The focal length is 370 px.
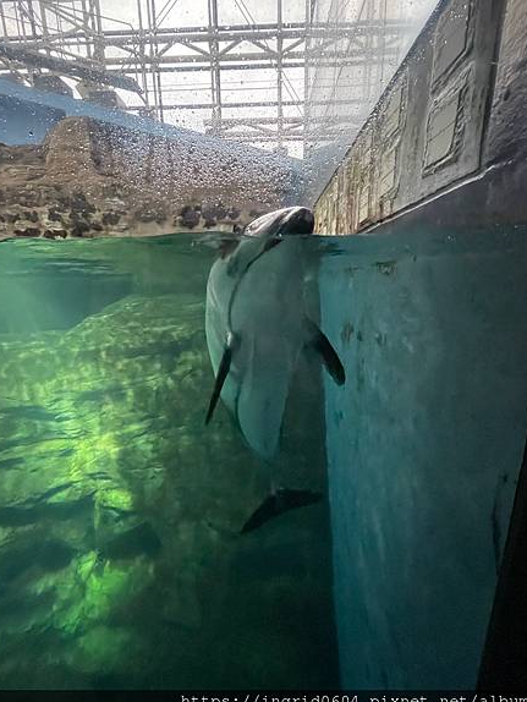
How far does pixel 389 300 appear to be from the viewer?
108 inches

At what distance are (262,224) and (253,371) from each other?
1.33 metres

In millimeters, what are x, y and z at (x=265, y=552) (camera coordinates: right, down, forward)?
(29, 2543, 4759)

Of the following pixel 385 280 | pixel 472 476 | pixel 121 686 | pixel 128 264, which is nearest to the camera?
pixel 472 476

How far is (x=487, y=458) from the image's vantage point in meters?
1.32

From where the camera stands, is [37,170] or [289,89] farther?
[289,89]

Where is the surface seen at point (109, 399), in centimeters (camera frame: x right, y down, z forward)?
(-290, 90, 700)

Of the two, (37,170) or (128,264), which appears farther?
(128,264)

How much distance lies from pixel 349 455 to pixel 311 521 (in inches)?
67.4

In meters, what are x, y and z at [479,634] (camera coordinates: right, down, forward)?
(0.71, 0.93, 1.24)

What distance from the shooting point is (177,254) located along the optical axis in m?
6.45

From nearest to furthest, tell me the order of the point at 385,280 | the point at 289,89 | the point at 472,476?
1. the point at 472,476
2. the point at 385,280
3. the point at 289,89

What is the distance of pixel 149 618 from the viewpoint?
4.08m

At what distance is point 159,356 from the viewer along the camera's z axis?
25.2 ft

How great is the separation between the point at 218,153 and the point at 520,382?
3278 mm

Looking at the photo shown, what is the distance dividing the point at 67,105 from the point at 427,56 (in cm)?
304

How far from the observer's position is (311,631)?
4.06 meters

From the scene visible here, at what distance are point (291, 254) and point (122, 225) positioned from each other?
2485mm

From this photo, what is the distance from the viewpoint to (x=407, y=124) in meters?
2.05

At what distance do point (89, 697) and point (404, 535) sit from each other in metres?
3.45

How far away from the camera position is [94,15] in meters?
2.99

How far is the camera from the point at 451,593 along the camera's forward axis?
148 cm

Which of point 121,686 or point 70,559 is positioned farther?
point 70,559
